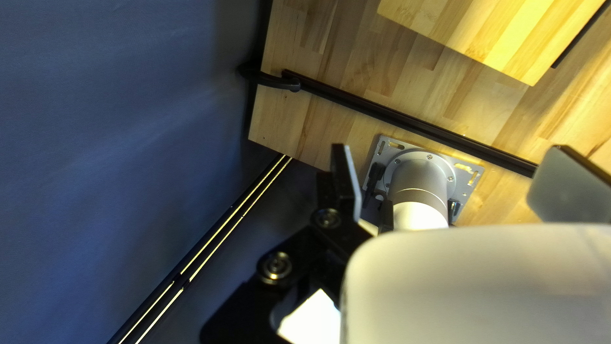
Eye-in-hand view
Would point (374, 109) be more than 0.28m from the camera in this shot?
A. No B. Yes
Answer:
B
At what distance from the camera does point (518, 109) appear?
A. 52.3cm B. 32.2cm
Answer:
A
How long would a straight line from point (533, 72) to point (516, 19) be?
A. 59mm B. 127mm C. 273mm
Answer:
A
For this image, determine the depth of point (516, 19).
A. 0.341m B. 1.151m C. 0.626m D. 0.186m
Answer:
A
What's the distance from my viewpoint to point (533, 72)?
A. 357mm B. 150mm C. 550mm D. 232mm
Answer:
A
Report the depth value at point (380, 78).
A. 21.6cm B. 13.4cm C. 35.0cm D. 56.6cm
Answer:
D
